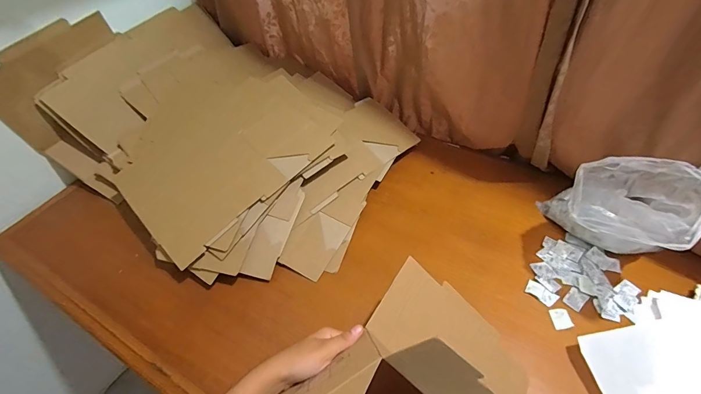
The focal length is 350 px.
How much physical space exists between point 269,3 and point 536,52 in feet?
2.18

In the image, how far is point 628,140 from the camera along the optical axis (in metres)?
0.62

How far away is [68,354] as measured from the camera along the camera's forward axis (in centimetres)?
106.7

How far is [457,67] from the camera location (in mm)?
715

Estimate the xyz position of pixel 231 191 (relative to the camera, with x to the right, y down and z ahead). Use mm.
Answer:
(-242, -11, 713)

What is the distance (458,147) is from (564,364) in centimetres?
54.5

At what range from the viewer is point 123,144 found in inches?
32.44

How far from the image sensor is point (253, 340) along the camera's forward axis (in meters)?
0.61

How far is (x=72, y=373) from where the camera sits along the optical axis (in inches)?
43.01

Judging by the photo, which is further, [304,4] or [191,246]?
[304,4]

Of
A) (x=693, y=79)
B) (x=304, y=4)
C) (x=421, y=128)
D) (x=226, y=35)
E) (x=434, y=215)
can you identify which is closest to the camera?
(x=693, y=79)

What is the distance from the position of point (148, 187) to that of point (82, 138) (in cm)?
26.7

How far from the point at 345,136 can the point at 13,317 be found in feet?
3.20

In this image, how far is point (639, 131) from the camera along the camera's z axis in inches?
23.77

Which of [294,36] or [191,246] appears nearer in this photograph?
[191,246]

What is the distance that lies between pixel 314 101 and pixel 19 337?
1.02 m

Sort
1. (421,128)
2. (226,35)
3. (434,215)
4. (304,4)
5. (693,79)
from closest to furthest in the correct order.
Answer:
1. (693,79)
2. (434,215)
3. (304,4)
4. (421,128)
5. (226,35)

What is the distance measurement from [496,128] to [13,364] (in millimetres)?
1399

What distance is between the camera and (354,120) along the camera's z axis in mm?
850

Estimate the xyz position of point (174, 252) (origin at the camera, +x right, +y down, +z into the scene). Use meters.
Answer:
(-0.332, 0.105, 0.661)

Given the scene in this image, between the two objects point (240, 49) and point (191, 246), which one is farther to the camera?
point (240, 49)

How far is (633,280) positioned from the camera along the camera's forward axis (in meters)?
0.63

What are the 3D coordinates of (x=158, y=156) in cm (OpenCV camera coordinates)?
(-42.7, -9.1, 78.1)
